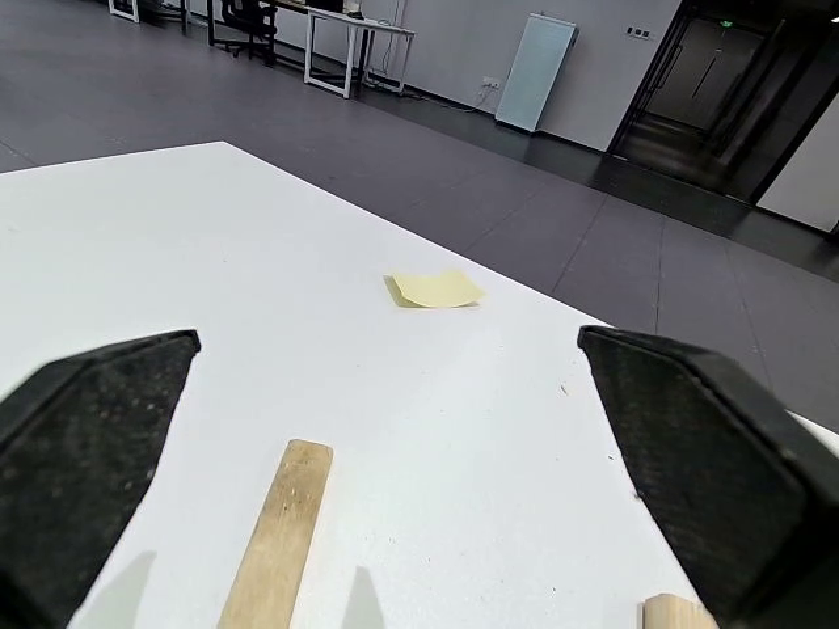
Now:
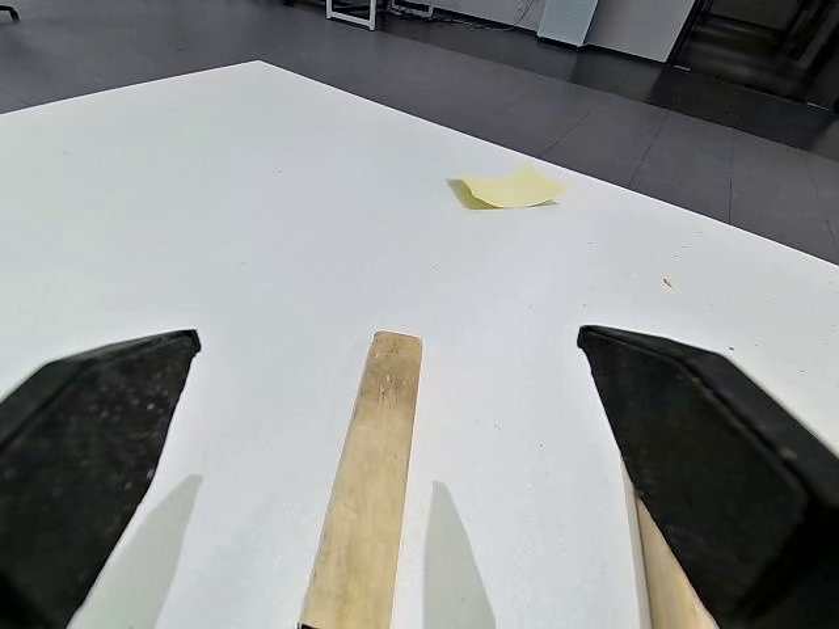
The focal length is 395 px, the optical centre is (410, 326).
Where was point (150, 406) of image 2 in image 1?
on the gripper
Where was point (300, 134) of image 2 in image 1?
[252, 224]
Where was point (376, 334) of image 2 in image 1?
[290, 443]
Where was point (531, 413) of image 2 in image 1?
[423, 525]
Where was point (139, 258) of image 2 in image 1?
[70, 356]
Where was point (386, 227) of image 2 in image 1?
[319, 325]
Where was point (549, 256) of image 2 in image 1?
[465, 359]
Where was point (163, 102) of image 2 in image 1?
[120, 184]
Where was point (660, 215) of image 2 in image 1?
[566, 320]
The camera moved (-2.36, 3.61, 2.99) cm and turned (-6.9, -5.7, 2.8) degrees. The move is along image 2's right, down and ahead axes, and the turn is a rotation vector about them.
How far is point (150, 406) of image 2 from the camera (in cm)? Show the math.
Same point in image 1: it moves with the camera, so can't triangulate
Estimated depth ≈ 7.9 cm
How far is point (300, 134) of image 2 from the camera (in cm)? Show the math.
Same point in image 1: (252, 224)
Lens distortion: small
Corrected for the turn = (252, 224) rotated by (6.9, 5.7, -2.8) degrees = (285, 183)
Shift in y = 183 - 134 = 49 px
Pixels from centre = 183 - 326 = -143 px
Depth = (focal length × move down - pixels from centre × move ahead) / shift = (395 × 3.61 - (-143) × 2.99) / 49 = (1425.95 - (-427.57)) / 49 = 1853.52 / 49 = 37.8 cm
